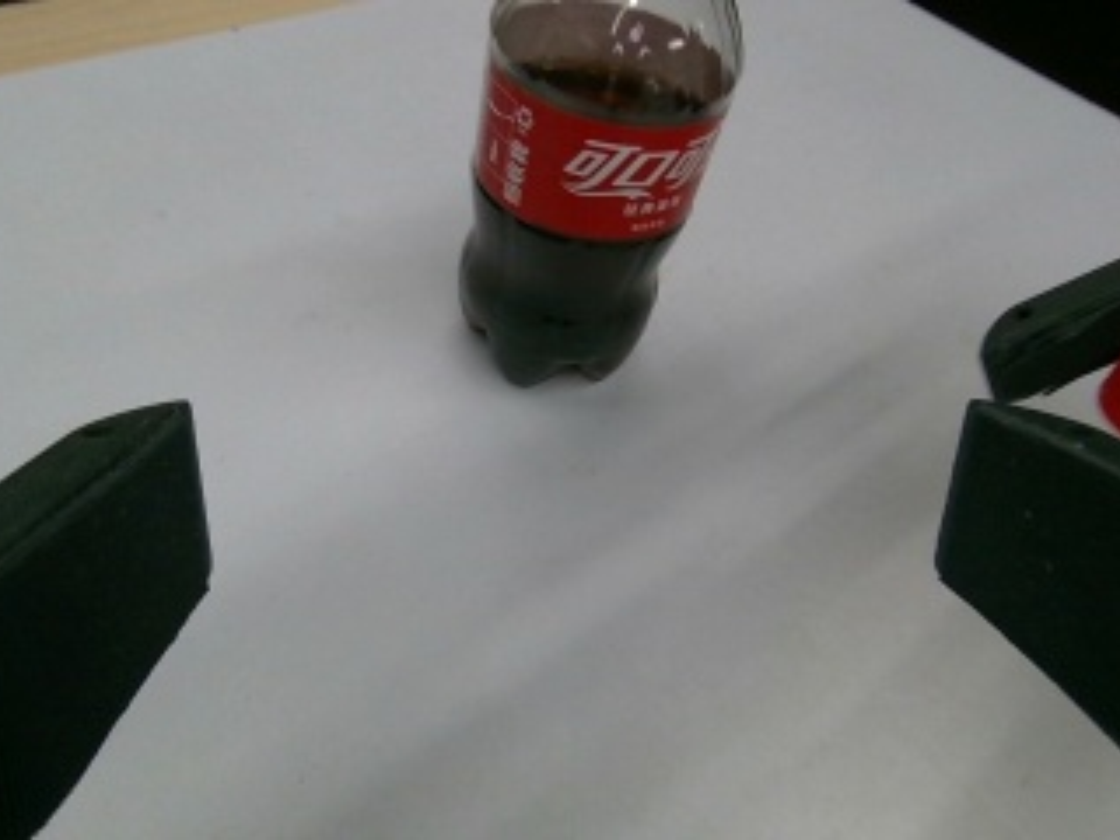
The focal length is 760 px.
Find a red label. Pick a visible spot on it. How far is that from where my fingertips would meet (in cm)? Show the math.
Where the fingertips would meet: at (586, 470), depth ~ 11.4 cm
Red label: at (596, 180), depth ~ 17.9 cm
Ahead = object depth - fingertip depth = 17.9 - 11.4 = 6.5 cm
Right of the fingertips ~ 0.8 cm
Down from the fingertips ~ -6.4 cm
Straight-line distance = sqrt(ahead**2 + right**2 + down**2) = sqrt(6.5**2 + 0.8**2 + (-6.4)**2) = 9.2 cm
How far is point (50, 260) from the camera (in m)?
0.249
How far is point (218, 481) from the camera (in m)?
0.210
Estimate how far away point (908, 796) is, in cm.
18.5
